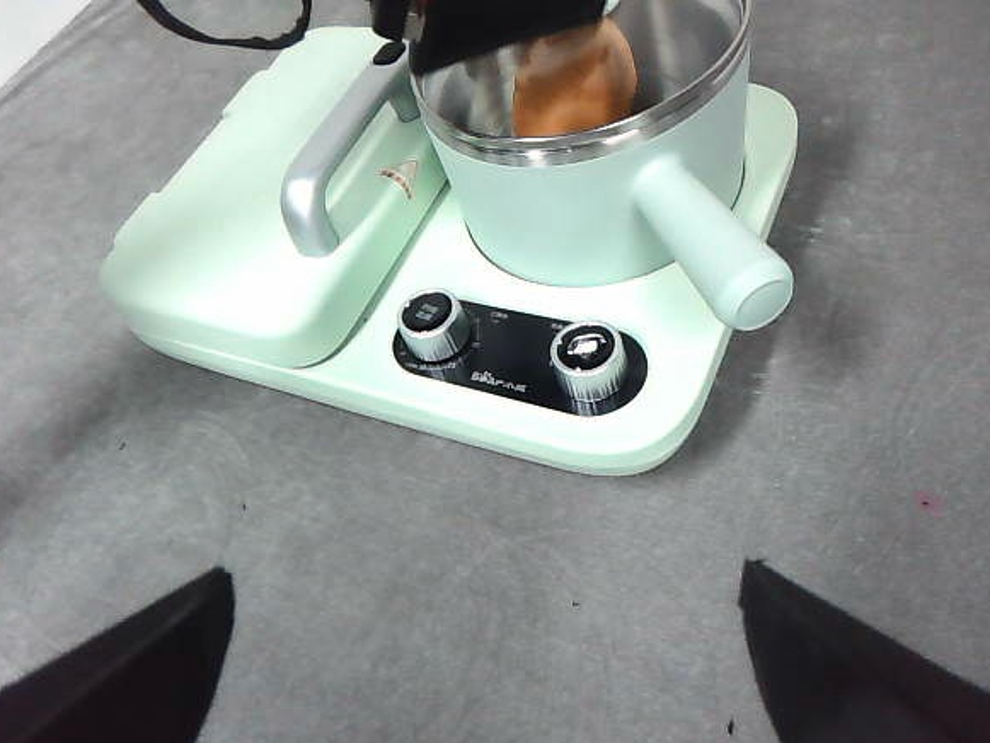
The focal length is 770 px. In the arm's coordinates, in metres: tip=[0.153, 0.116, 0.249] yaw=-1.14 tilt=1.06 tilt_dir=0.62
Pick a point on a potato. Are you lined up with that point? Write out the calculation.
Potato: at (573, 77)
Where the gripper would land if lowered vertically: below the picture
Error right in the picture ≈ 0.014 m
Error up in the picture ≈ 0.289 m
Picture right, in the arm's axes = (cos(yaw), sin(yaw)) = (cos(-1.14), sin(-1.14)) = (0.418, -0.909)
Picture up, in the arm's axes = (-sin(yaw), cos(yaw)) = (0.909, 0.418)
Move = error right * picture right + error up * picture up = 0.014 * (0.418, -0.909) + 0.289 * (0.909, 0.418) = (0.269, 0.108) m
Target = tip + move = (0.153, 0.116) + (0.269, 0.108) = (0.422, 0.224) m
Distance to move = sqrt(0.269^2 + 0.108^2) = 0.290 m
Lined up (within 0.02 m)? 0.290 >= 0.02, so no
